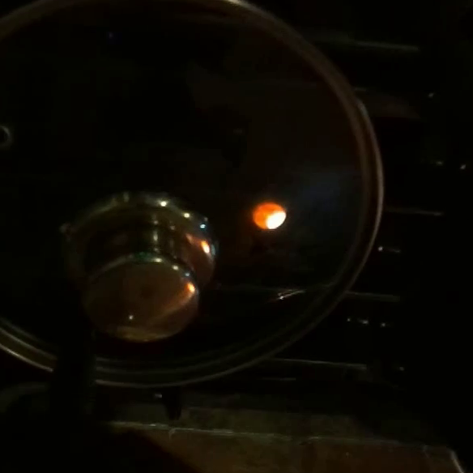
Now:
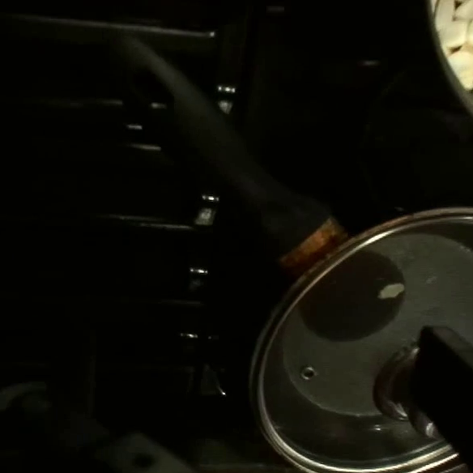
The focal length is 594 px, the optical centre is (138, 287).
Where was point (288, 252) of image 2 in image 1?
out of view
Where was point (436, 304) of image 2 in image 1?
out of view
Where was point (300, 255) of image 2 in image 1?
out of view
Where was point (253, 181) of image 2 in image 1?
out of view
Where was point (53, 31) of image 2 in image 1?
out of view
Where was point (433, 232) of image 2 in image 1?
out of view
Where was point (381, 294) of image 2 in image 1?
out of view
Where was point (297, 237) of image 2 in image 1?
out of view
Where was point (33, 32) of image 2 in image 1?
out of view
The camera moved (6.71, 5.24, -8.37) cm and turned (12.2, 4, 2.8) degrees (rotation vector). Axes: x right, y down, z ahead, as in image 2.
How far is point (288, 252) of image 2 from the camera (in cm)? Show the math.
In image 1: out of view, so can't triangulate
Depth by eye ≈ 31.6 cm
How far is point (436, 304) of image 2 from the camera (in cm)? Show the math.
In image 1: out of view, so can't triangulate
Depth by eye ≈ 38.4 cm
